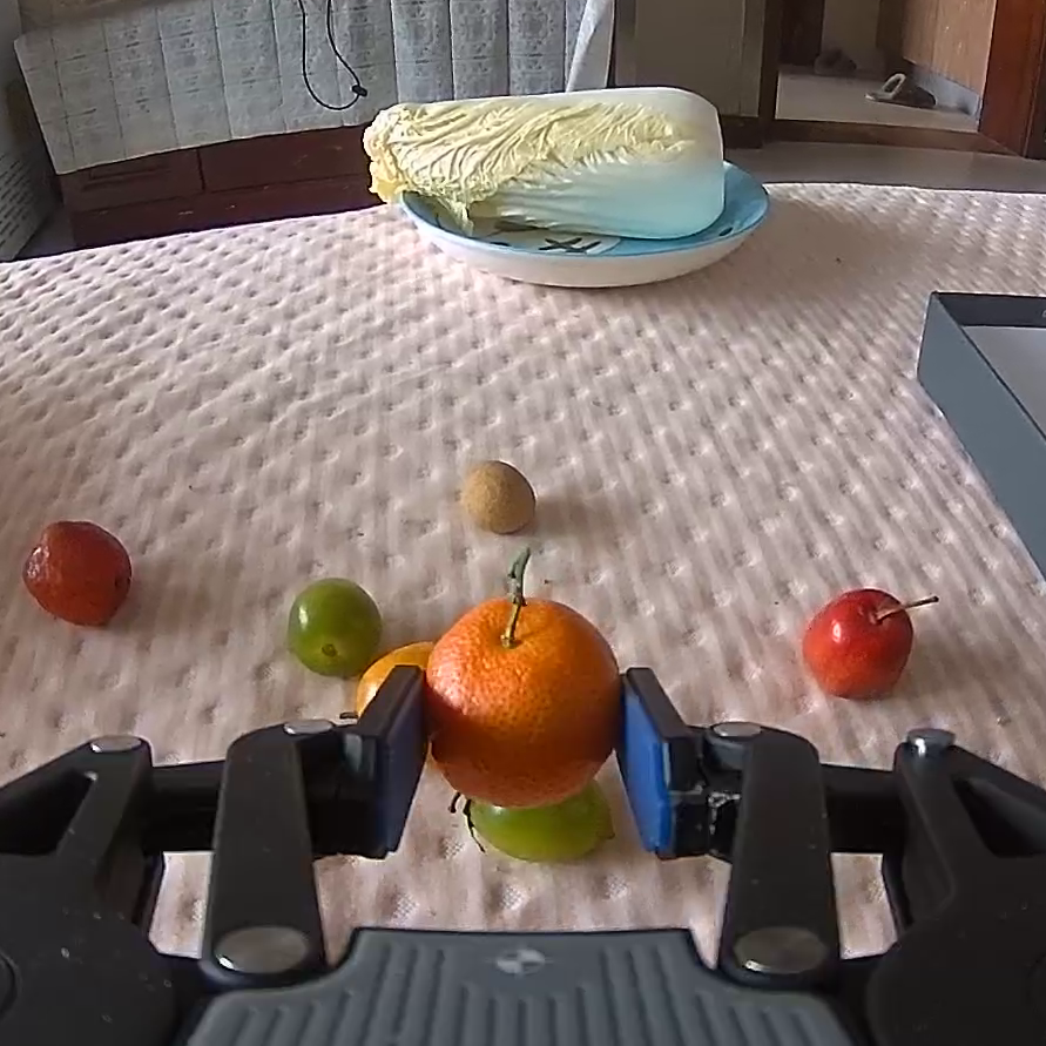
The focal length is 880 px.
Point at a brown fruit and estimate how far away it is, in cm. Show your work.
Pixel: (498, 497)
Opposite edges: (459, 497), (535, 497)
Size in pixels = 535 − 459 = 76 px
Actual size ≈ 2.5 cm
Depth = focal length × actual size ÷ size in pixels = 880 × 2.5 ÷ 76 = 28.9 cm
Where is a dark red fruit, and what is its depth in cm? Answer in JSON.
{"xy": [75, 571], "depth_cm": 24.2}
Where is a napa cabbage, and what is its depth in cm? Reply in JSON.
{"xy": [550, 160], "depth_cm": 42.5}
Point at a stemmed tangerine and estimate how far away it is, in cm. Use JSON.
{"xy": [523, 699], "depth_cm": 14.0}
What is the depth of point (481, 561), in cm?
27.9
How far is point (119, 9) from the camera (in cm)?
147.3
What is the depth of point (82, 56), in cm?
142.8
